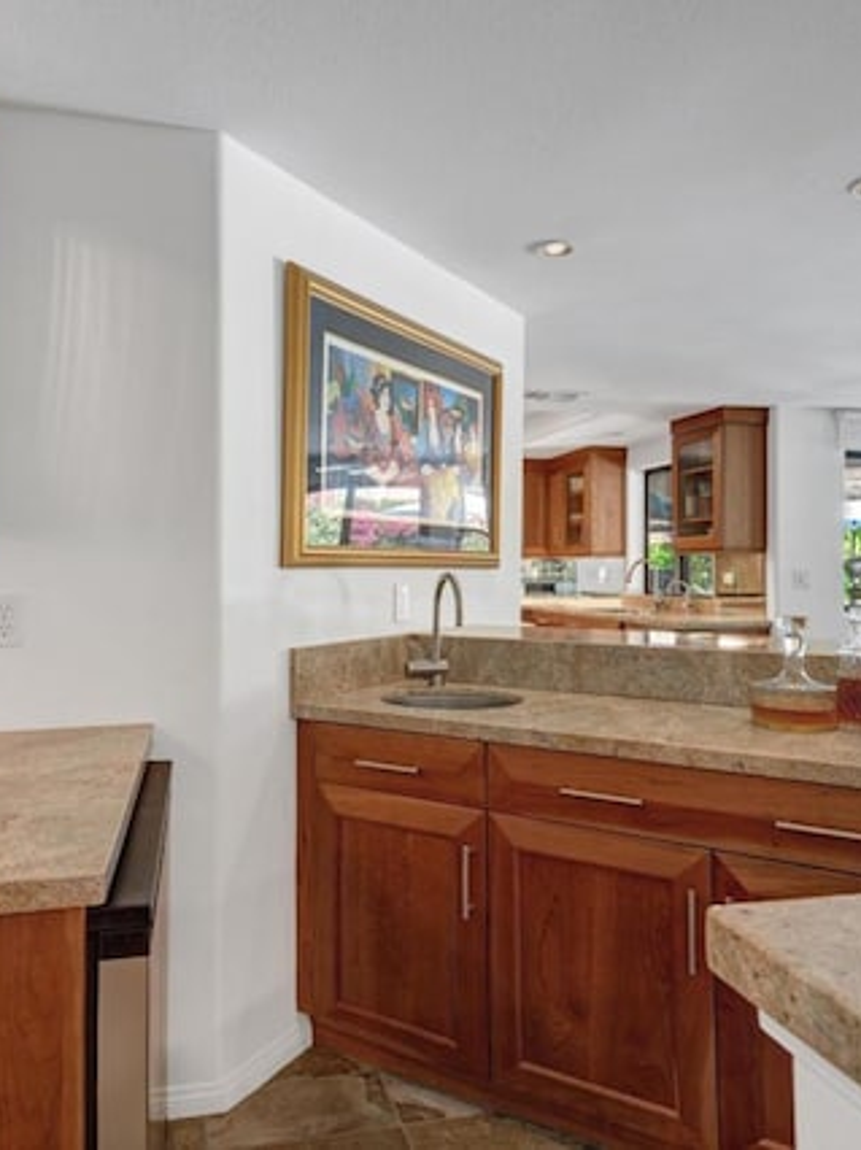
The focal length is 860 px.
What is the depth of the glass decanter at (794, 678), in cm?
183.8
